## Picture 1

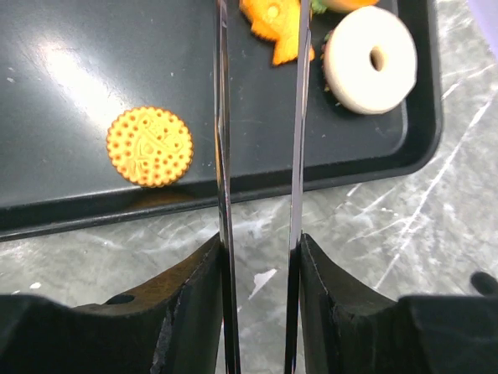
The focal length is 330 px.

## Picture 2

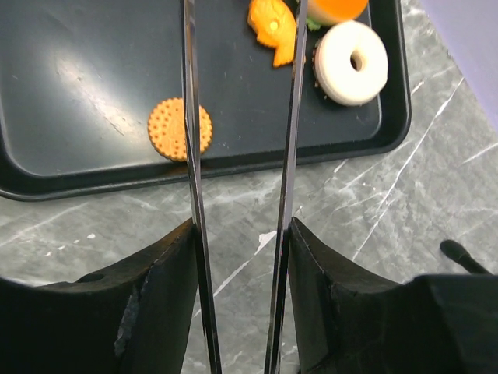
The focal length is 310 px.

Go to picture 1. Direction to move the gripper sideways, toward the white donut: right.
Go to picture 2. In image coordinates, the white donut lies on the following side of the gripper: right.
